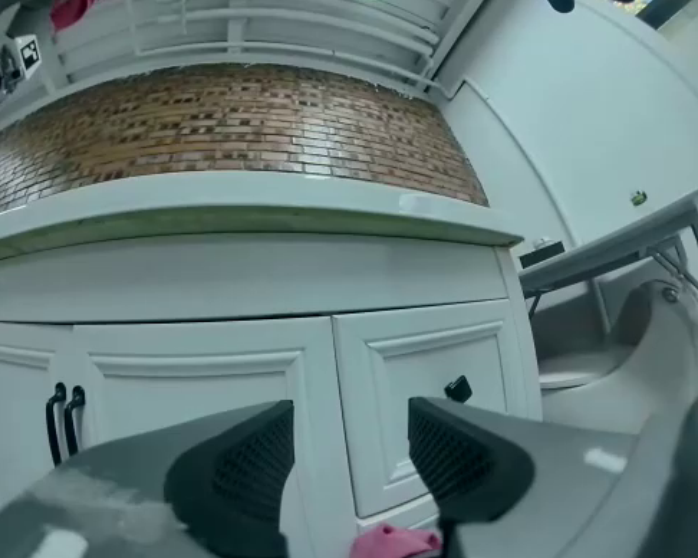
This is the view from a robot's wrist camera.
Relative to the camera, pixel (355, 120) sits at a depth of 108.7 centimeters.
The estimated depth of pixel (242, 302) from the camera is 19.7 centimeters.
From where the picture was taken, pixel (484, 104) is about 118.7 centimeters away.
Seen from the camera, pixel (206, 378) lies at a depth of 16.7 centimeters.
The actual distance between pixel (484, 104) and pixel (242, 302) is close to 196.0 centimeters.
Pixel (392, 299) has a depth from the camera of 24.6 centimeters.
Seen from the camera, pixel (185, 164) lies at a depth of 70.4 centimeters.
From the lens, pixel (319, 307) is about 21.9 centimeters away.
